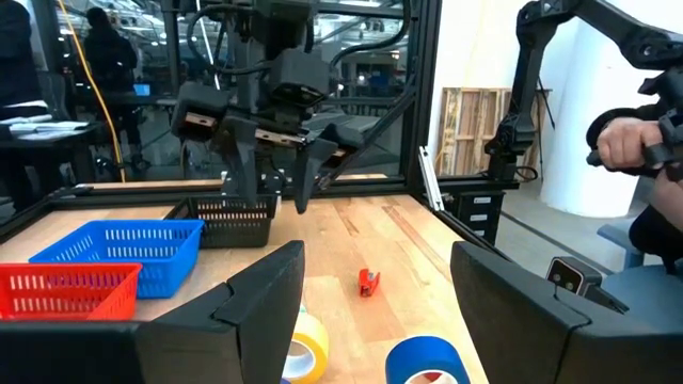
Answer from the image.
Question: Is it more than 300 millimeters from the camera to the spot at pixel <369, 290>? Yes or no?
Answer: Yes

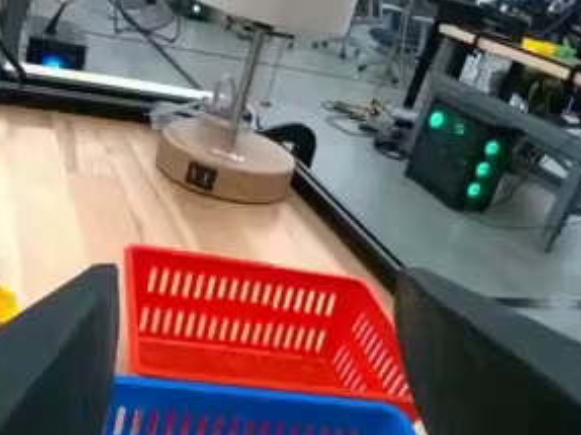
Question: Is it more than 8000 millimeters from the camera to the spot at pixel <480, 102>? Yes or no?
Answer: No

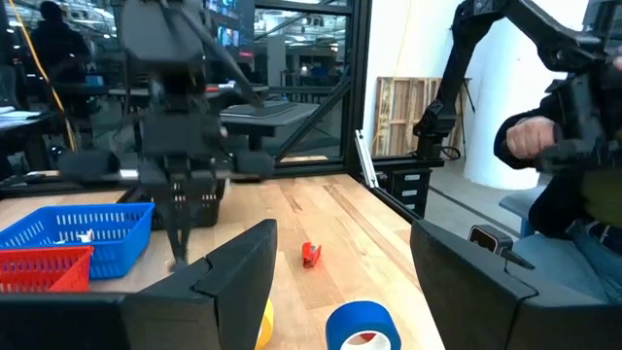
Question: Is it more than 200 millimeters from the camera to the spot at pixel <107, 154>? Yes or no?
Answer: Yes

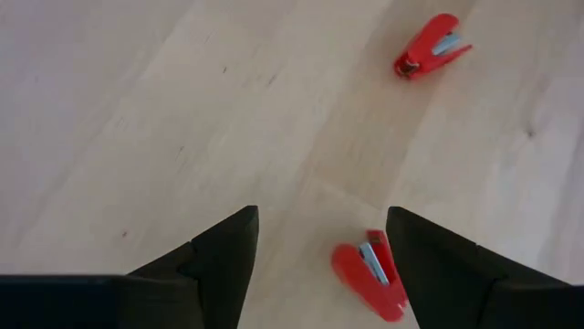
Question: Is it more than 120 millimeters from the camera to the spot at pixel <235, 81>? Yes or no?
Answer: Yes

